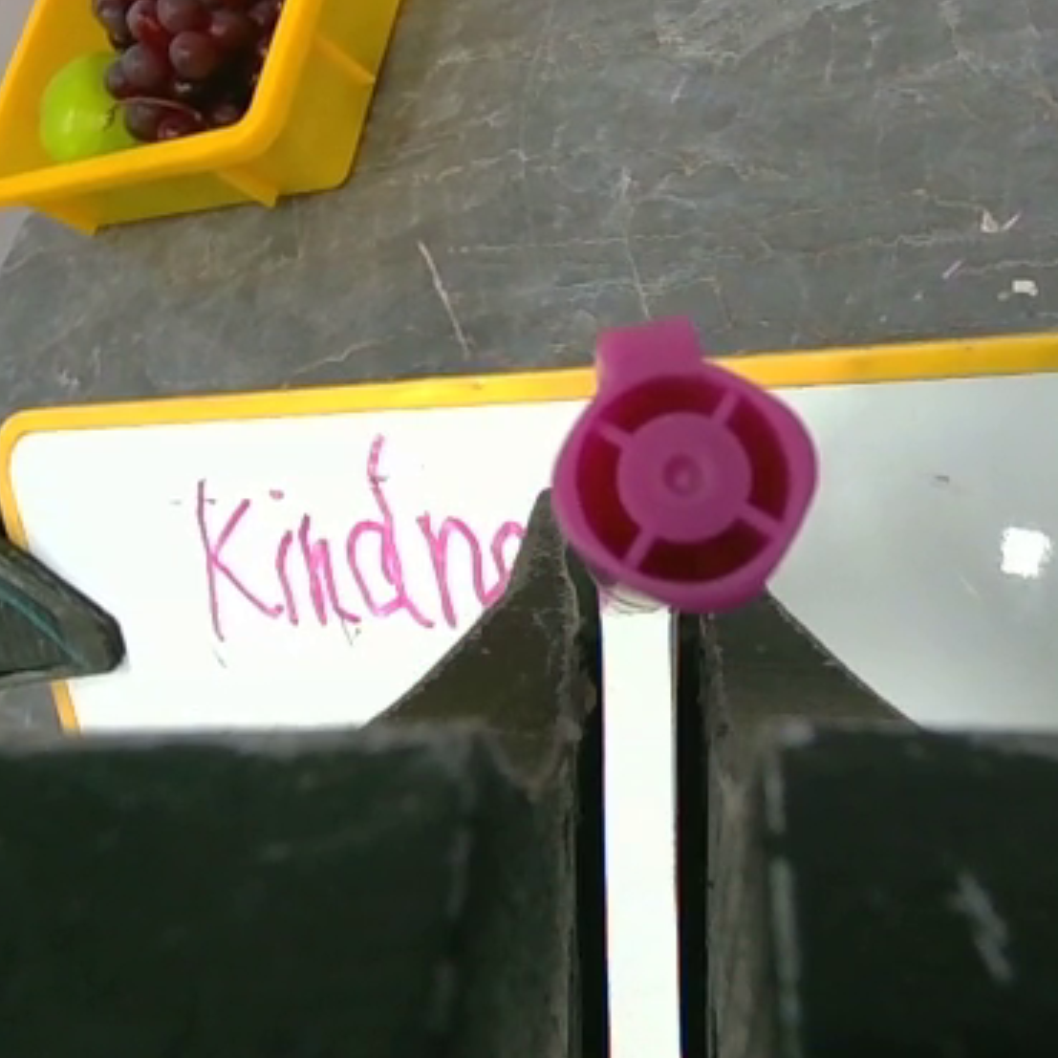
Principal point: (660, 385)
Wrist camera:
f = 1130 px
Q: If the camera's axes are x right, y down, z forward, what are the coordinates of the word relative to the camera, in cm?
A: -8.1, 4.4, 25.4
